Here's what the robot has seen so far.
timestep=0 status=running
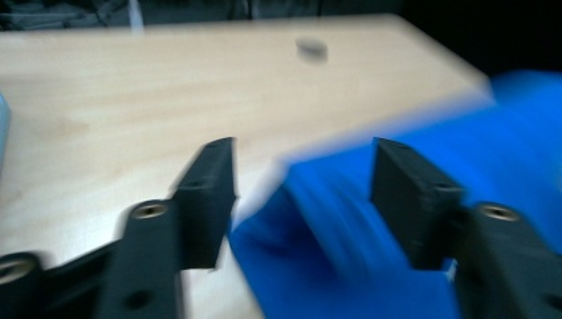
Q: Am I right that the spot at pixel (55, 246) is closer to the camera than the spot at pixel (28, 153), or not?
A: Yes
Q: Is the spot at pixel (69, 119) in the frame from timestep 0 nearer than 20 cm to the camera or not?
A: No
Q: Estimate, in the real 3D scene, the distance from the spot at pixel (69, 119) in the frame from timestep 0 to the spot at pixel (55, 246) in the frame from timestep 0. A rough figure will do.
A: About 13 cm
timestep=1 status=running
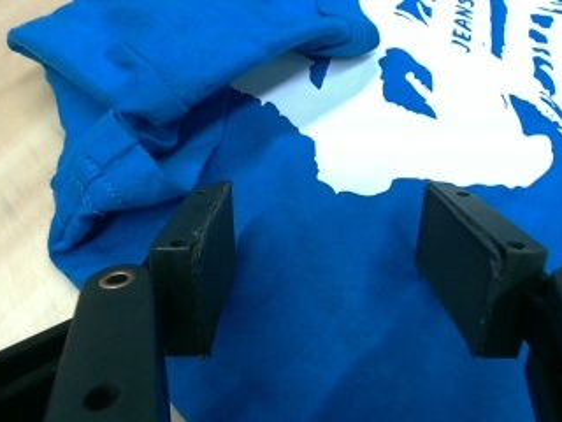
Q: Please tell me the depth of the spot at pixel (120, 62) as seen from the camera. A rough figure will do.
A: About 12 cm
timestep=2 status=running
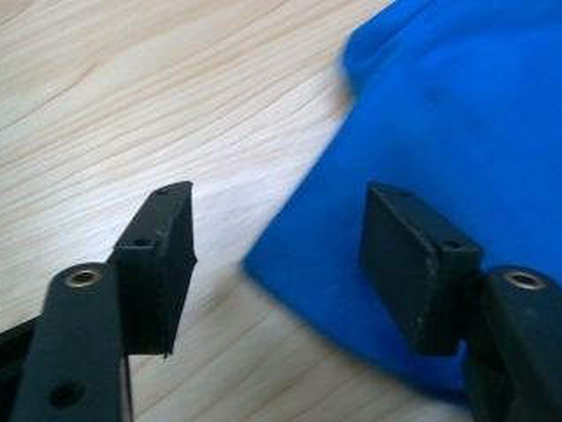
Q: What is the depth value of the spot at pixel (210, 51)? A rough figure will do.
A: About 16 cm
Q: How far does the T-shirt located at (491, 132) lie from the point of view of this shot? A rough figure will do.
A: About 14 cm
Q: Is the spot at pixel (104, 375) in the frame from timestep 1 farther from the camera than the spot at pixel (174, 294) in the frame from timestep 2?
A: No
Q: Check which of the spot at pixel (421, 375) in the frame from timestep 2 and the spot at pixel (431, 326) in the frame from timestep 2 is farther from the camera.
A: The spot at pixel (421, 375) in the frame from timestep 2
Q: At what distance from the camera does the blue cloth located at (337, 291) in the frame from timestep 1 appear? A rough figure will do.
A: About 10 cm
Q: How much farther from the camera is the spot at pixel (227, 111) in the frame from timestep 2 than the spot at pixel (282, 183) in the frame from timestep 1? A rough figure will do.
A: 3 cm
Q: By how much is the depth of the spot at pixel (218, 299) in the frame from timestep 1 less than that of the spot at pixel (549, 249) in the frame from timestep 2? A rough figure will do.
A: 4 cm
